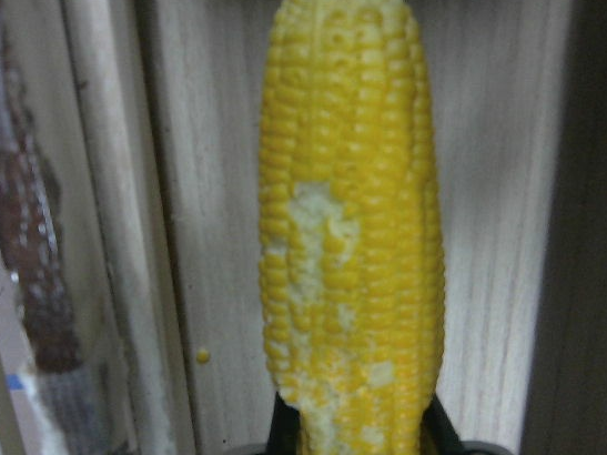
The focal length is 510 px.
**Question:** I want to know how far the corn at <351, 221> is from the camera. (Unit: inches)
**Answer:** 4.3 inches

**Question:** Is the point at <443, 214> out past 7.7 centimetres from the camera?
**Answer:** yes

